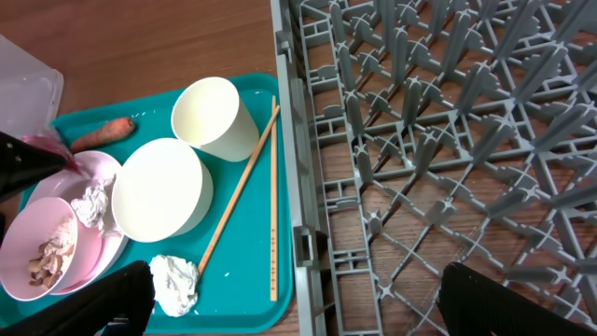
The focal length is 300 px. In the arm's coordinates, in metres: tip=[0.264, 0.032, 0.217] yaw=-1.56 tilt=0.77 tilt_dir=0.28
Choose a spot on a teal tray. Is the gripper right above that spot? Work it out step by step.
Teal tray: pixel (235, 308)
Where the gripper would land: (352, 268)
Gap right in the image ≈ -0.125 m
Gap up in the image ≈ -0.042 m
Image right, in the arm's axes = (cos(yaw), sin(yaw)) = (cos(-1.56), sin(-1.56)) = (0.011, -1.000)
Image up, in the arm's axes = (-sin(yaw), cos(yaw)) = (1.000, 0.011)
Move = gap right × image right + gap up × image up = -0.125 × (0.011, -1.000) + (-0.042) × (1.000, 0.011) = (-0.043, 0.125) m
Target = tip + move = (0.264, 0.032) + (-0.043, 0.125) = (0.221, 0.157) m
Length of the move = √((-0.043)² + 0.125²) = 0.132 m
Lined up (within 0.02 m)? 0.132 ≥ 0.02, so no
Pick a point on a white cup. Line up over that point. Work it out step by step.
White cup: pixel (203, 127)
Where the gripper would land: (352, 268)
Gap right in the image ≈ -0.157 m
Gap up in the image ≈ 0.152 m
Image right, in the arm's axes = (cos(yaw), sin(yaw)) = (cos(-1.56), sin(-1.56)) = (0.011, -1.000)
Image up, in the arm's axes = (-sin(yaw), cos(yaw)) = (1.000, 0.011)
Move = gap right × image right + gap up × image up = -0.157 × (0.011, -1.000) + 0.152 × (1.000, 0.011) = (0.150, 0.159) m
Target = tip + move = (0.264, 0.032) + (0.150, 0.159) = (0.414, 0.191) m
Length of the move = √(0.150² + 0.159²) = 0.219 m
Lined up already (within 0.02 m)? 0.219 ≥ 0.02, so no
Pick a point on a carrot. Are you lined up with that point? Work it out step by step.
Carrot: pixel (117, 130)
Where the gripper would land: (352, 268)
Gap right in the image ≈ -0.313 m
Gap up in the image ≈ 0.178 m
Image right, in the arm's axes = (cos(yaw), sin(yaw)) = (cos(-1.56), sin(-1.56)) = (0.011, -1.000)
Image up, in the arm's axes = (-sin(yaw), cos(yaw)) = (1.000, 0.011)
Move = gap right × image right + gap up × image up = -0.313 × (0.011, -1.000) + 0.178 × (1.000, 0.011) = (0.175, 0.315) m
Target = tip + move = (0.264, 0.032) + (0.175, 0.315) = (0.439, 0.347) m
Length of the move = √(0.175² + 0.315²) = 0.360 m
Lined up (within 0.02 m)? 0.360 ≥ 0.02, so no
